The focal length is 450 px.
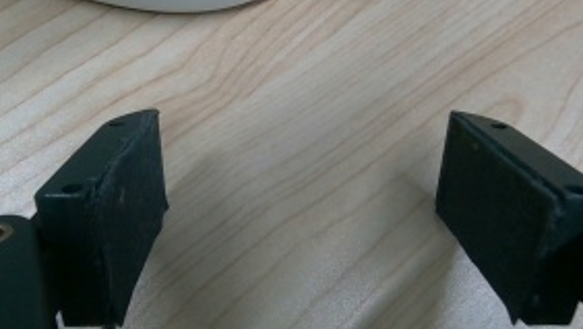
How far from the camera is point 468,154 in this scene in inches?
3.18

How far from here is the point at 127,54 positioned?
120mm

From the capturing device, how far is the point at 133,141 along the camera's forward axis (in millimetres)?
78

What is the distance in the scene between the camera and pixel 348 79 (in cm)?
12.1

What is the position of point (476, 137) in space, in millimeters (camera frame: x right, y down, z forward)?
(32, -5, 78)

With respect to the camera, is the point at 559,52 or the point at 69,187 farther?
the point at 559,52

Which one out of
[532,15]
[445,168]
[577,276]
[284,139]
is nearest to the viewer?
[577,276]

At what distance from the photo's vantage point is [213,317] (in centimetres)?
9.4

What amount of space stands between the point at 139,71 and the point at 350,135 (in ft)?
0.192

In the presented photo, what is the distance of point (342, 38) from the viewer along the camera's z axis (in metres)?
0.126

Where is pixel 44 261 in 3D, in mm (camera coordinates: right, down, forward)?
(-35, 14, 62)

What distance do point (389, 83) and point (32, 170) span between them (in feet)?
0.305

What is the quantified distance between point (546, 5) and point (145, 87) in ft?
0.393

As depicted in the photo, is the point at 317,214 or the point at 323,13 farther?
the point at 323,13

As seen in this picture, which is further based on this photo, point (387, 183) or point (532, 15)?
point (532, 15)

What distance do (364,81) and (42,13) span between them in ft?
0.307

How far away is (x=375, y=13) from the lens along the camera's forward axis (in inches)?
5.15

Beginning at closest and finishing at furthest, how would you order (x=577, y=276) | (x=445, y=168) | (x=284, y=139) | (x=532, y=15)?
(x=577, y=276), (x=445, y=168), (x=284, y=139), (x=532, y=15)

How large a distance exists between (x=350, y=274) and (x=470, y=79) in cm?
6.3

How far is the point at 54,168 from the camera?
106mm

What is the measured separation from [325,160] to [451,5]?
65 millimetres

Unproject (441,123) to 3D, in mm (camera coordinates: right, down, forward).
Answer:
(38, -11, 117)

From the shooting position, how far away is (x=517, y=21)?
0.132 meters
